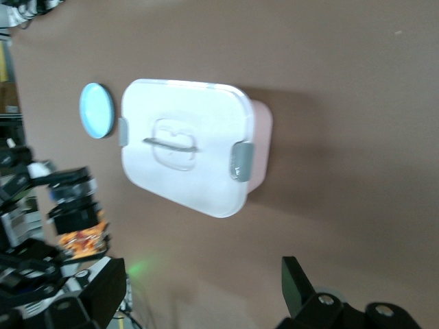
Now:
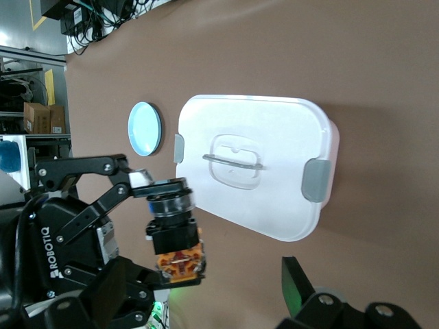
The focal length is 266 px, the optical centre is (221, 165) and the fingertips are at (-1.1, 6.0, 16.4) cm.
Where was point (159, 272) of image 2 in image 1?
[62, 250]
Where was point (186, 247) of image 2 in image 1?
[84, 227]
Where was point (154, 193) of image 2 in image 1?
[55, 181]
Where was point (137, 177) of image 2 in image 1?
[36, 168]
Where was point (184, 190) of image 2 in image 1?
[82, 178]
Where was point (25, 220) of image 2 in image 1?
out of view
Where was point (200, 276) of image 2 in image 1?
[102, 251]
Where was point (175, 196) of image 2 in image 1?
[74, 183]
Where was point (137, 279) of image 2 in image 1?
[46, 258]
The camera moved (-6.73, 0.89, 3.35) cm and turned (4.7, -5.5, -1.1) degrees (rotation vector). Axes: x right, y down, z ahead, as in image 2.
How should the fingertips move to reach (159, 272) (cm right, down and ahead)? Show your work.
In image 1: (62, 250)
Lens distortion: small
Without the rotation = (62, 250) rotated by (-4.7, 5.5, 1.1) degrees = (89, 267)
Parallax in x = 89 − 159 = -70 px
Pixels from centre = 89 − 221 = -132 px
Depth = (focal length × move right − pixels from centre × move ahead) / parallax = (266 × (-6.73) − (-132) × 3.35) / (-70) = (-1790.18 − (-442.2)) / (-70) = -1347.98 / (-70) = 19.3 cm
Right of the camera = (x − centre x) × depth / focal length = (159 − 221) × 19.3 / 266 = -4.5 cm
Down from the camera = (y − centre y) × depth / focal length = (272 − 165) × 19.3 / 266 = 7.8 cm
Offset = (right, down, depth) − fingertips = (-4.5, 7.8, 19.3) − (-1.1, 6.0, 16.4) = (-3.4, 1.8, 2.9) cm
Between the fingers? no
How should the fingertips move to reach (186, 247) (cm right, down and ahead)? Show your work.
In image 1: (84, 227)
Lens distortion: small
Without the rotation = (84, 227) rotated by (-4.7, 5.5, 1.1) degrees = (111, 245)
Parallax in x = 111 − 186 = -75 px
Pixels from centre = 111 − 221 = -110 px
Depth = (focal length × move right − pixels from centre × move ahead) / parallax = (266 × (-6.73) − (-110) × 3.35) / (-75) = (-1790.18 − (-368.5)) / (-75) = -1421.68 / (-75) = 19.0 cm
Right of the camera = (x − centre x) × depth / focal length = (186 − 221) × 19.0 / 266 = -2.5 cm
Down from the camera = (y − centre y) × depth / focal length = (247 − 165) × 19.0 / 266 = 5.9 cm
Offset = (right, down, depth) − fingertips = (-2.5, 5.9, 19.0) − (-1.1, 6.0, 16.4) = (-1.4, -0.1, 2.6) cm
Between the fingers? no
